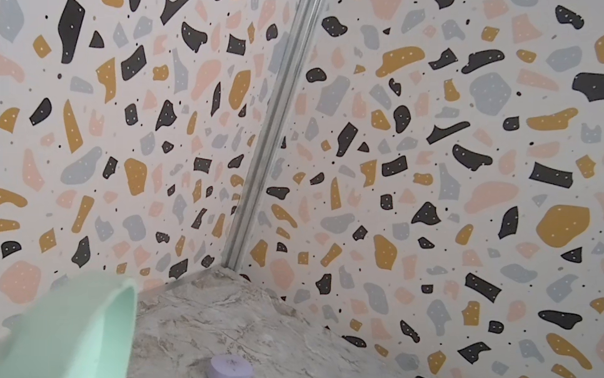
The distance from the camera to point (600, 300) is 72.3 centimeters.
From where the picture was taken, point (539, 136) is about 75.2 centimeters away.
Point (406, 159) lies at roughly 81.3 centimeters from the camera.
